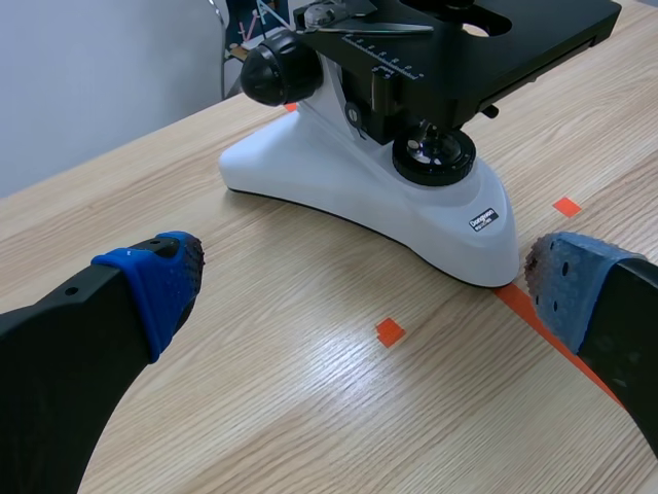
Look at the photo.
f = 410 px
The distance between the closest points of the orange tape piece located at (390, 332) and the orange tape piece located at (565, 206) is 19.5 cm.
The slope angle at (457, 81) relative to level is 2 degrees.
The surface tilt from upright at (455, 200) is 57 degrees.
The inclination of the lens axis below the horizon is 52 degrees.
